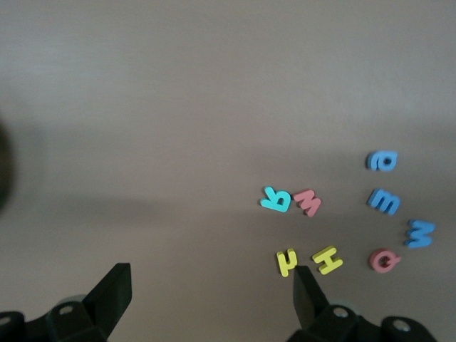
- Sideways distance, fingertips to the yellow h-shaped letter @ [323, 256]? Use a full sentence.
- The lateral move that lines the hand up with the yellow h-shaped letter @ [323, 256] is 13.3cm to the right.
- Approach-axis distance from fingertips to the yellow h-shaped letter @ [323, 256], please. Use a full sentence.
- Along where the gripper points, the separation between its tips and the yellow h-shaped letter @ [323, 256] is 19.2cm.
